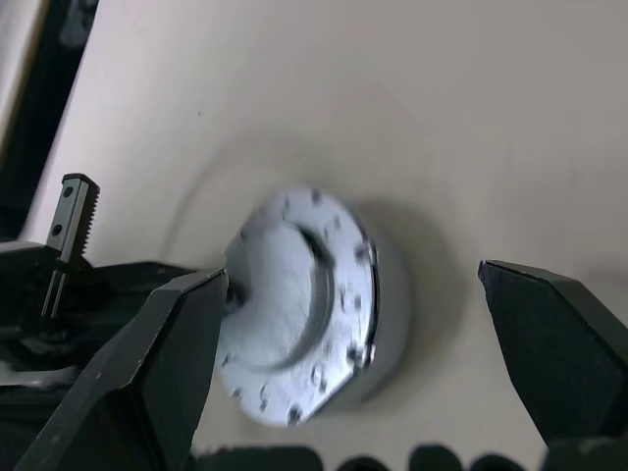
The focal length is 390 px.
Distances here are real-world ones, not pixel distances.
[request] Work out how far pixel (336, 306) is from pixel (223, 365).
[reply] 58 millimeters
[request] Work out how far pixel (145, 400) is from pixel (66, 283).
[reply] 126 millimeters
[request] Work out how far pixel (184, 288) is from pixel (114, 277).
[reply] 99 millimeters
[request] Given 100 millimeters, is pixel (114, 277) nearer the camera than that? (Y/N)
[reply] N
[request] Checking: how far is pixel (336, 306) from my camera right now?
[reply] 130 millimeters
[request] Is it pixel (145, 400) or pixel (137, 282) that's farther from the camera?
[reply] Pixel (137, 282)
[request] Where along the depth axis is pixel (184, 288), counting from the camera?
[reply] 80 millimeters
